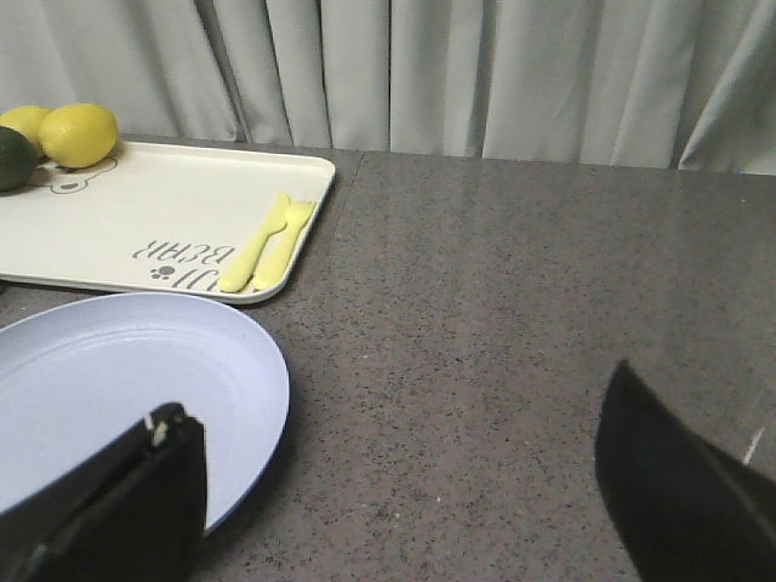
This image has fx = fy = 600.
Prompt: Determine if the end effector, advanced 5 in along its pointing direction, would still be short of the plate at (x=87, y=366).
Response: Yes.

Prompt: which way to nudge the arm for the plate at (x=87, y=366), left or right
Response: Left!

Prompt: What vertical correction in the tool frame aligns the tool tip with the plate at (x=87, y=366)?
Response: Down by 5.2 in.

